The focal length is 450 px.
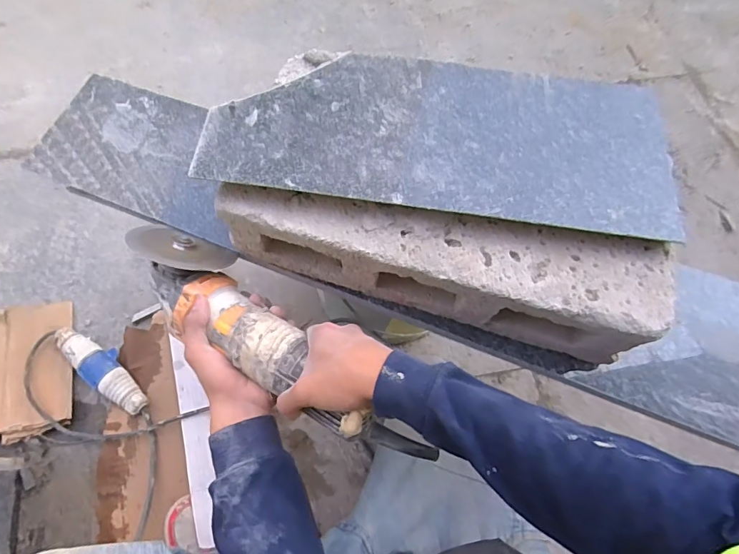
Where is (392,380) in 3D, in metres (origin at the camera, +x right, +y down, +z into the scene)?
(0.015, 0.074, 0.321)

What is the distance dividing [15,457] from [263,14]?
1085mm

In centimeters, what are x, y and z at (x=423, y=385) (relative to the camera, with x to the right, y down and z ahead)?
(3.6, 7.6, 31.7)

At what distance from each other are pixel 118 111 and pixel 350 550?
560 mm

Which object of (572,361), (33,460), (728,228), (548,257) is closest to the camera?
(548,257)

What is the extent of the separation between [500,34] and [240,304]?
3.498 feet

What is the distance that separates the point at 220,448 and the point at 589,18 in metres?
1.36

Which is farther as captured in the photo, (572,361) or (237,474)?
(572,361)

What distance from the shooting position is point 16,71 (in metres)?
0.97

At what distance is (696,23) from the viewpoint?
1.23 m

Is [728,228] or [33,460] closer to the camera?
[33,460]

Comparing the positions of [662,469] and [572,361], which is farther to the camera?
[572,361]

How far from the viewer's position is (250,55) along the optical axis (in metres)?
1.04

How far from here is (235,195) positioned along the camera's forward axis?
39.0 cm

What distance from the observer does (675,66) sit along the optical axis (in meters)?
1.17

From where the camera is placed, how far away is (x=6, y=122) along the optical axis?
0.91 metres

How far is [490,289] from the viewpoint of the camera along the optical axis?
0.38m

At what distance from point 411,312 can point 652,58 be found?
1.12 m

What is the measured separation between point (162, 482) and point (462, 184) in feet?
2.05

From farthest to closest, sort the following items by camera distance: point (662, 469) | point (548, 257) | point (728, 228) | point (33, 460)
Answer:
point (728, 228)
point (33, 460)
point (548, 257)
point (662, 469)

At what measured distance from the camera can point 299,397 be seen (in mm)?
352

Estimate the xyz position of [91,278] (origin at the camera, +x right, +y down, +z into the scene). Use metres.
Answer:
(-0.522, 0.002, 0.796)

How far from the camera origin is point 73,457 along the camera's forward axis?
2.208 ft
